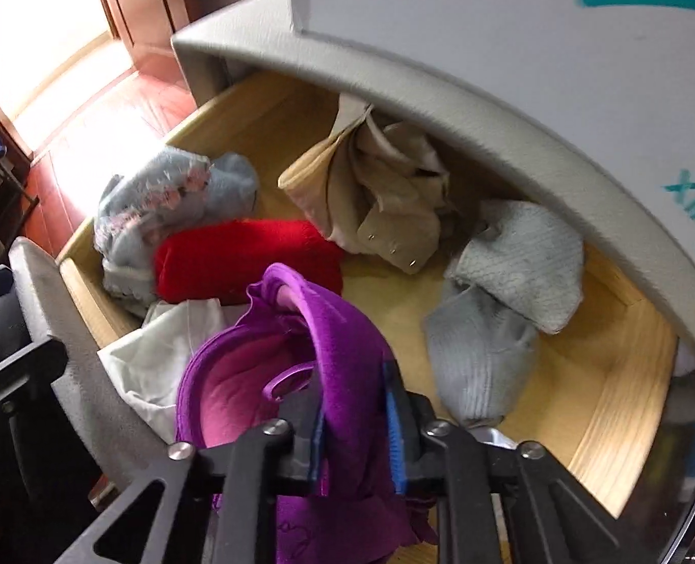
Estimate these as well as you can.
How far is pixel [580, 274] from where the picture was taken?
(a) 7.5 centimeters
(b) 16.0 centimeters
(b)
Is distance camera to pixel [442, 299] smaller than 30 centimeters?
(a) Yes
(b) No
(a)
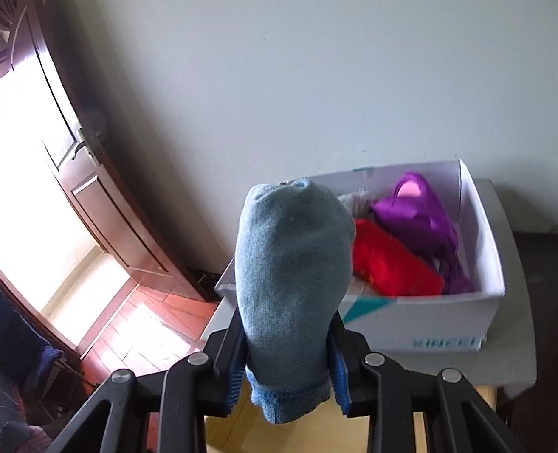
How far is pixel [152, 333] from where the picture was taken?
(a) 233.2 centimeters
(b) 443.8 centimeters
(c) 122.5 centimeters
(c)
Is distance camera to pixel [329, 92] smaller than 21 centimeters?
(a) No
(b) Yes
(a)
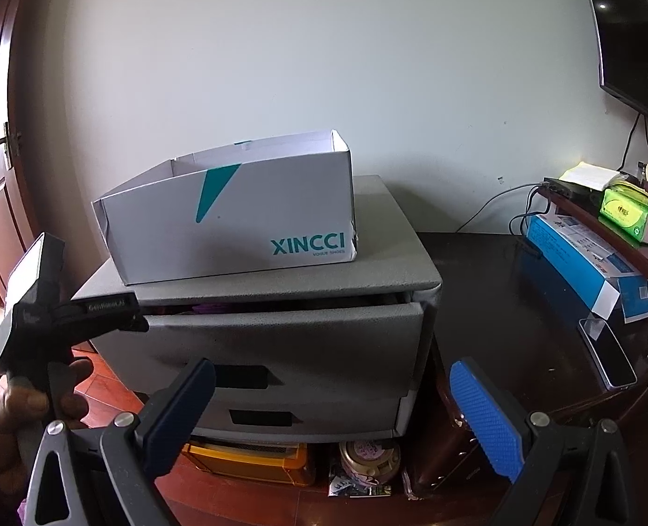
How far is pixel [392, 314] from where the picture was taken?
(a) 25.0 centimeters
(b) 13.0 centimeters
(c) 6.8 centimeters
(a)
Is distance camera to pixel [172, 329] smaller than 10 centimeters?
(a) No
(b) Yes
(a)
